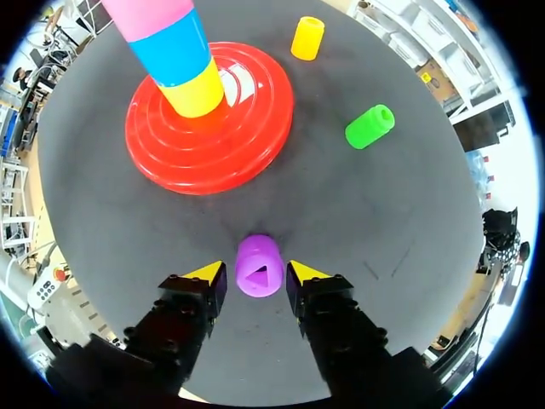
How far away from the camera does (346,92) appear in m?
0.164

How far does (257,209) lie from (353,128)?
4.63 inches

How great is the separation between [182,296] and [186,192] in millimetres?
95

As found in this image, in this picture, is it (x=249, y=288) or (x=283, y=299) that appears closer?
(x=249, y=288)

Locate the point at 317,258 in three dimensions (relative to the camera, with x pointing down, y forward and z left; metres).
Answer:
(0.056, 0.156, -0.051)

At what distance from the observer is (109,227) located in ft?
0.488

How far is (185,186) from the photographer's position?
0.437ft

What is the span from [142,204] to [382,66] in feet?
1.200

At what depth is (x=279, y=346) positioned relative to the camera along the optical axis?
0.494 ft

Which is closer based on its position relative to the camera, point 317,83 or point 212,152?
point 212,152

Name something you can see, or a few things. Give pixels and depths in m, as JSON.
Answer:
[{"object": "purple cylinder", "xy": [260, 266], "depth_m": 0.101}, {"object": "green cylinder", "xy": [370, 126], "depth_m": 0.123}]

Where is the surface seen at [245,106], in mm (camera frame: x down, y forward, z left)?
(-77, 135, 14)

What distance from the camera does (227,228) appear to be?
0.506ft

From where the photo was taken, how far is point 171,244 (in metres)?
0.152

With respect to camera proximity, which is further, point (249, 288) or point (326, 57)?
point (326, 57)

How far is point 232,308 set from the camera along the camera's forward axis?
151mm

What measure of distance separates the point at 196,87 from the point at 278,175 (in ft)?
0.327

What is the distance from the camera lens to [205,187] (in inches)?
5.31
